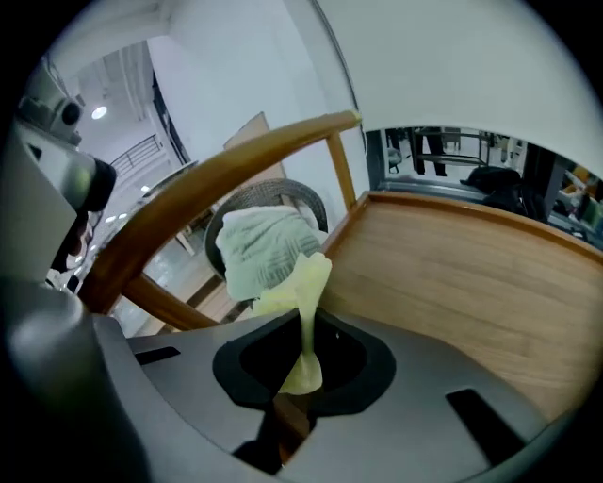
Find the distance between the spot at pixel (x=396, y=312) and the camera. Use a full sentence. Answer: Looking through the camera, the spot at pixel (x=396, y=312) is about 9.8 centimeters away.
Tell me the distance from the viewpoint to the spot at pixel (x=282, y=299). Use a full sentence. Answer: Along the camera's viewing axis, the spot at pixel (x=282, y=299) is 11.7 centimeters out.
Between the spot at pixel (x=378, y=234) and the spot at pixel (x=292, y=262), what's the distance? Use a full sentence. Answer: The spot at pixel (x=378, y=234) and the spot at pixel (x=292, y=262) are 28.7 centimeters apart.
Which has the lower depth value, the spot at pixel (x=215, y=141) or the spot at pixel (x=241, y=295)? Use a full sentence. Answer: The spot at pixel (x=215, y=141) and the spot at pixel (x=241, y=295) differ in depth, and the closer of them is the spot at pixel (x=241, y=295).
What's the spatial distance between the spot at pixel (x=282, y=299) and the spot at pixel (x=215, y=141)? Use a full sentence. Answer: The segment joining the spot at pixel (x=282, y=299) and the spot at pixel (x=215, y=141) has a length of 145.1 centimeters.
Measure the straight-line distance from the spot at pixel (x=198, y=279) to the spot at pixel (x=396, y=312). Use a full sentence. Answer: The distance of the spot at pixel (x=198, y=279) from the spot at pixel (x=396, y=312) is about 136.7 centimeters.
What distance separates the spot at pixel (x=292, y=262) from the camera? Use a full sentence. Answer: Seen from the camera, the spot at pixel (x=292, y=262) lies at a depth of 40.9 centimeters.
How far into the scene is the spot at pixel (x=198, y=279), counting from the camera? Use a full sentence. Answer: The z-distance from the camera to the spot at pixel (x=198, y=279) is 100.0 centimeters.
